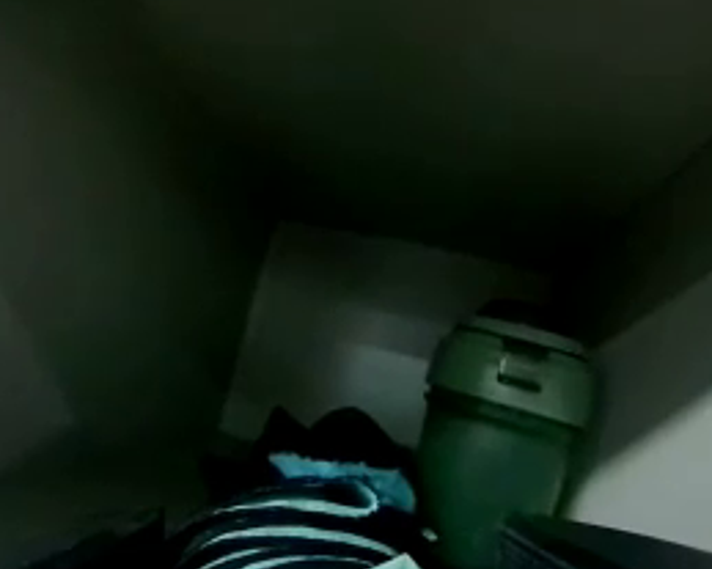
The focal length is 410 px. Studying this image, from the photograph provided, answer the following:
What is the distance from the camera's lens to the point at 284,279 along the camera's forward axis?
417 millimetres

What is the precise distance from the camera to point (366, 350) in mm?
395

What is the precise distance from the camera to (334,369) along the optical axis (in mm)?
399

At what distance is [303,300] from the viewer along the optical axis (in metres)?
0.410

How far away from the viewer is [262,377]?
1.351 feet

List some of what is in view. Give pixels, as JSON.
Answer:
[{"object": "green flask", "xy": [509, 427]}]

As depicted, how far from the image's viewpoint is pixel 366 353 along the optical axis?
1.295 ft
